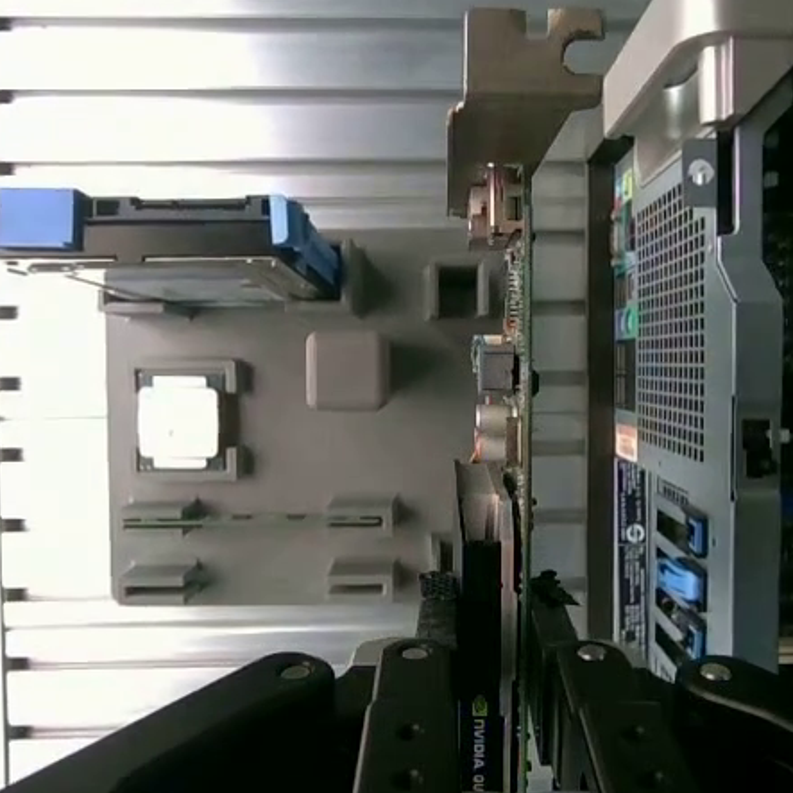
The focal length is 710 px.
gripper opening for the grey block @ (346, 362) (millimetres): 30
the grey block @ (346, 362) distance from lens (millimetres): 254
